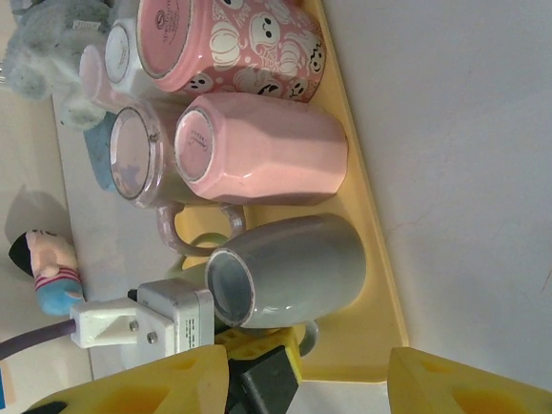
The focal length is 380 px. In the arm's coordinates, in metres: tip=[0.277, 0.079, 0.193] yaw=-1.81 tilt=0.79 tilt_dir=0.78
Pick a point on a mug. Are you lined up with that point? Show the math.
Mug: pixel (200, 47)
Where the gripper would land if lowered straight down: (498, 265)
Offset right in the picture ≈ -0.143 m
Offset up in the picture ≈ 0.132 m
Picture right, in the arm's axes = (cos(yaw), sin(yaw)) = (cos(-1.81), sin(-1.81)) = (-0.237, -0.972)
Picture up, in the arm's axes = (-sin(yaw), cos(yaw)) = (0.972, -0.237)
Move = offset right × picture right + offset up × picture up = -0.143 × (-0.237, -0.972) + 0.132 × (0.972, -0.237) = (0.162, 0.108) m
New position = tip + move = (0.277, 0.079) + (0.162, 0.108) = (0.439, 0.187) m
Distance to move = √(0.162² + 0.108²) = 0.195 m
Lined up (within 0.02 m)? 0.195 ≥ 0.02, so no
